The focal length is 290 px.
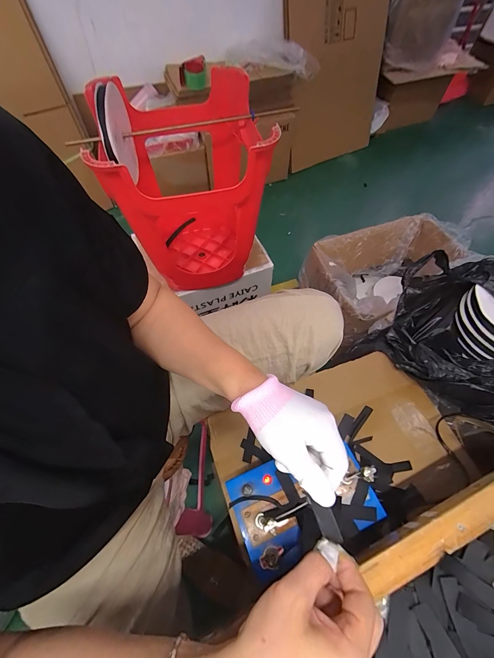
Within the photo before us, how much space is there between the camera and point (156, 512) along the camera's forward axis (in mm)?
435

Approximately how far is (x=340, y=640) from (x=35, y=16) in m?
1.948

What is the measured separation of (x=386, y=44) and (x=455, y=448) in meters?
1.986

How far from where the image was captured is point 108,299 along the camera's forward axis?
0.861 feet

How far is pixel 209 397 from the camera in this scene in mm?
476

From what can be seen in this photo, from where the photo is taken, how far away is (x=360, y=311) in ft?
2.775

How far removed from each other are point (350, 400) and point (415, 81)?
2.102m

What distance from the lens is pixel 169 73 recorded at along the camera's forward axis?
129.8 centimetres

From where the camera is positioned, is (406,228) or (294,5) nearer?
(406,228)

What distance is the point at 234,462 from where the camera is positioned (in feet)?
1.646

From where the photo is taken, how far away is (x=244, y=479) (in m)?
0.382

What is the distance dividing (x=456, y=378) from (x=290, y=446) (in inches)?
16.71

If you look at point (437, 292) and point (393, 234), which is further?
point (393, 234)

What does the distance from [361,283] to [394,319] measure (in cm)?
56.8

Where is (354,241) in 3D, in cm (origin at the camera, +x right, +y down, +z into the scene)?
(38.2, -31.3, 102.2)

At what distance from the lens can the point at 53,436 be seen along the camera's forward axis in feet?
0.656

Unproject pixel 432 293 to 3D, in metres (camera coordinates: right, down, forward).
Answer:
(0.440, -0.084, 0.678)

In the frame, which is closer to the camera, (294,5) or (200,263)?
(200,263)

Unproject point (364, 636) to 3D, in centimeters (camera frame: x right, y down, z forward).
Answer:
(7.8, 20.4, 18.9)

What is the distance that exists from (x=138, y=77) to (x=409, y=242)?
4.682 feet

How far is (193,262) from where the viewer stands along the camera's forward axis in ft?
3.142

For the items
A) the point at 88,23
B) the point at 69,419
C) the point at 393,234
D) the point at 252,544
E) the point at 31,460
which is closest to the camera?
the point at 31,460

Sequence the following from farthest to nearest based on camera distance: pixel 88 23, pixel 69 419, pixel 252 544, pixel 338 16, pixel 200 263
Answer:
pixel 338 16
pixel 88 23
pixel 200 263
pixel 252 544
pixel 69 419
